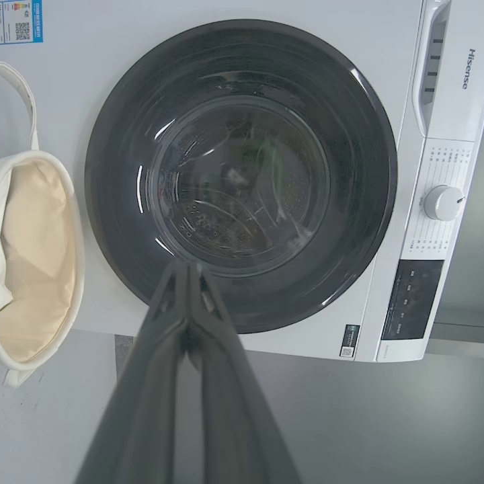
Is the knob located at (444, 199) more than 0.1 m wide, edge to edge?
no
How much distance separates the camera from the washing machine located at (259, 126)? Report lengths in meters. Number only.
0.539
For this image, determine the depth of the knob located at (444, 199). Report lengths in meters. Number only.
0.516
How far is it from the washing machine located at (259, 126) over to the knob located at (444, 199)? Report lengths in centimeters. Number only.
31.9
